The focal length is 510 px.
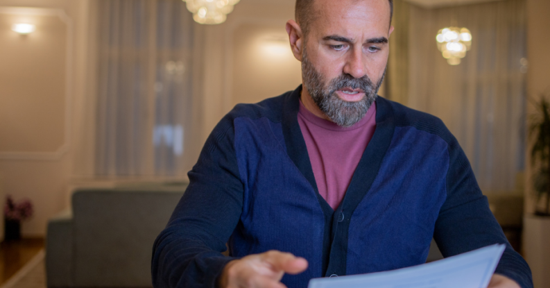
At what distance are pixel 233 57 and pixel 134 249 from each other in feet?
11.5

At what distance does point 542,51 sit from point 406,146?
15.2ft

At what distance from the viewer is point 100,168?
19.2ft

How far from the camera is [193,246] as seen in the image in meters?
0.92

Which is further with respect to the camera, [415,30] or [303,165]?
[415,30]

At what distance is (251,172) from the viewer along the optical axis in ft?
3.77

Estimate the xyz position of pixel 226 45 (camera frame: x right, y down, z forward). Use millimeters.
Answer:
(-577, -1171, 6088)

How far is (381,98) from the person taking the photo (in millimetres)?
1300

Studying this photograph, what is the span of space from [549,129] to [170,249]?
3.76 metres

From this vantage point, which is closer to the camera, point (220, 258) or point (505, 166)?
point (220, 258)

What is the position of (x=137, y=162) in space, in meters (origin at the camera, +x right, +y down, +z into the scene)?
(-1.59, 0.21, 5.95)

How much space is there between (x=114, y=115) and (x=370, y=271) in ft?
17.4

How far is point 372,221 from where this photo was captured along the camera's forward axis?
108 centimetres

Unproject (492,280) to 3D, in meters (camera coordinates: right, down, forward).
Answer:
(0.34, 0.21, 0.79)

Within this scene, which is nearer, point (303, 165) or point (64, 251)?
point (303, 165)

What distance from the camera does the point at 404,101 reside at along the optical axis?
21.9 feet

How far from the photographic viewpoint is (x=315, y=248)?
3.56 feet

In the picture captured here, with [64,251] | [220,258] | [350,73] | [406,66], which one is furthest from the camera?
[406,66]

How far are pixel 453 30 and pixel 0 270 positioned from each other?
4.89 metres

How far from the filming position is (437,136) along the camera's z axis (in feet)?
3.88

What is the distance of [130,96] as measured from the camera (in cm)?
597

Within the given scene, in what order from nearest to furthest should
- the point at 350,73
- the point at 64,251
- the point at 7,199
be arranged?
the point at 350,73 → the point at 64,251 → the point at 7,199

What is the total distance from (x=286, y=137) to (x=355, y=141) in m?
0.18
